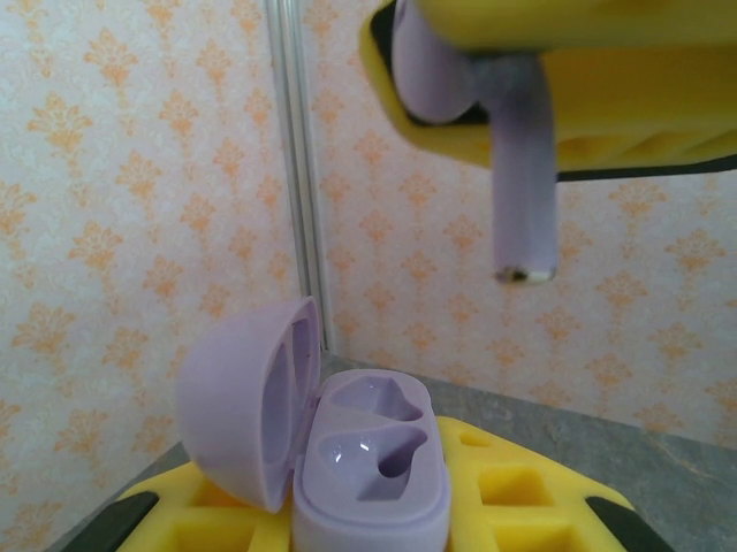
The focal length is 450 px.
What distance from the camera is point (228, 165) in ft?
2.06

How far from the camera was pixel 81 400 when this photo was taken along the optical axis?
0.48 meters

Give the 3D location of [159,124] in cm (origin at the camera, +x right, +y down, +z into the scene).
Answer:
(-23.7, -17.8, 52.5)

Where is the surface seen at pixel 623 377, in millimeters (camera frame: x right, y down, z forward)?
(364, 141, 628)

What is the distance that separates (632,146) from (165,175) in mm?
561

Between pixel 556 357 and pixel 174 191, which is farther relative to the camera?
pixel 556 357

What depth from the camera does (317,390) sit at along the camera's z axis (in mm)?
83

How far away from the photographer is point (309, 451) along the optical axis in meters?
0.06

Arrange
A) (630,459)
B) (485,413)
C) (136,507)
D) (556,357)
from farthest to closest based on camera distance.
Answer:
(556,357) > (485,413) > (630,459) > (136,507)

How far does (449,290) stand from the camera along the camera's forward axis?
2.321 feet

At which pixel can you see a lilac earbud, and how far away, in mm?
(524, 173), 45 mm

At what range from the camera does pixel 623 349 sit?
0.61 m

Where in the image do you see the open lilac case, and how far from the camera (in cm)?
[363,460], 6.4 cm

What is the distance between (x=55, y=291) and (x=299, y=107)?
16.72 inches

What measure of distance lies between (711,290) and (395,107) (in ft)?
2.13

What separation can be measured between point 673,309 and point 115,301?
0.67 m

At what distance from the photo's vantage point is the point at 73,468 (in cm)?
48.1

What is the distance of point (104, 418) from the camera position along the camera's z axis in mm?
507

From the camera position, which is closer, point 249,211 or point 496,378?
point 249,211
